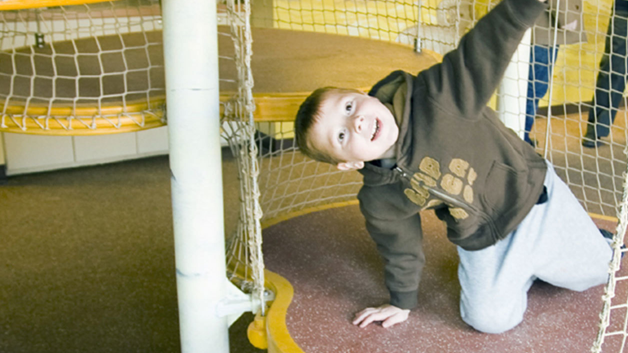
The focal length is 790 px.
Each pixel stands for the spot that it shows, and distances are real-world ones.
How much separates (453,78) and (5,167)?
198cm

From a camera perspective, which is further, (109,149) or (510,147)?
(109,149)

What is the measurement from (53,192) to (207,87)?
1621mm

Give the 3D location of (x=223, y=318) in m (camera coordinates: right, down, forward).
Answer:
(-0.14, 0.22, 1.21)

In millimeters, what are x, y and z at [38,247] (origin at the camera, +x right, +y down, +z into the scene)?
(-723, 188, 2131)

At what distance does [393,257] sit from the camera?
45.5 inches

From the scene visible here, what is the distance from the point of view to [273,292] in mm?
1222

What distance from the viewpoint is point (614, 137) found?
3.11m

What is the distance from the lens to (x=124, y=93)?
4.08 ft

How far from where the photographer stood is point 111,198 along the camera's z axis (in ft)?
8.22

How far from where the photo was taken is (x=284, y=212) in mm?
1774

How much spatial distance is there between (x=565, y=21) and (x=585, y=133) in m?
1.53

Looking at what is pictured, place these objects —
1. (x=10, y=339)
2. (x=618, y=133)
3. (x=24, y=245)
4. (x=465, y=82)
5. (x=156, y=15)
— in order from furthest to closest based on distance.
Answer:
(x=618, y=133) > (x=156, y=15) > (x=24, y=245) > (x=10, y=339) > (x=465, y=82)

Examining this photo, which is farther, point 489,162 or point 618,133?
point 618,133

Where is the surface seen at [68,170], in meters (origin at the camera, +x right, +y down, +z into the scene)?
(-0.83, -0.02, 2.75)

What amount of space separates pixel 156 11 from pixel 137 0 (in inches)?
6.6

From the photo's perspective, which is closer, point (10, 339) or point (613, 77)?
point (10, 339)

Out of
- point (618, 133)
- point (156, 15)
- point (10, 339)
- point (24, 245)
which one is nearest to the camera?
point (10, 339)

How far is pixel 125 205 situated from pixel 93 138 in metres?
0.45

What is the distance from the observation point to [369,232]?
1.18 meters

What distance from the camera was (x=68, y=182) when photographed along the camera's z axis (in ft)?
8.67

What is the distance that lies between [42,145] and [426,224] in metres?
1.59

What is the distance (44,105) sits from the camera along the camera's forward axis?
1.18 meters
